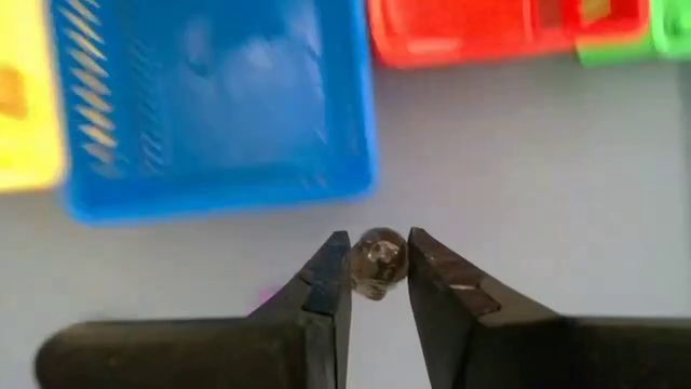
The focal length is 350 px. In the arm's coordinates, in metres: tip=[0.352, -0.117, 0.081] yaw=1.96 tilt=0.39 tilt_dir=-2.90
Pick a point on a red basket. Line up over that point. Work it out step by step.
Red basket: pixel (428, 42)
Where the gripper would land: (377, 254)
Offset right in the picture: about 0.023 m
Offset up in the picture: about 0.077 m
Picture right, in the arm's axes = (cos(yaw), sin(yaw)) = (cos(1.96), sin(1.96)) = (-0.379, 0.925)
Picture up, in the arm's axes = (-sin(yaw), cos(yaw)) = (-0.925, -0.379)
Move = offset right * picture right + offset up * picture up = 0.023 * (-0.379, 0.925) + 0.077 * (-0.925, -0.379) = (-0.080, -0.008) m
New position = tip + move = (0.352, -0.117) + (-0.080, -0.008) = (0.272, -0.125) m
Length of the move = sqrt((-0.080)^2 + (-0.008)^2) = 0.080 m
Already lined up (within 0.02 m)? 0.080 >= 0.02, so no
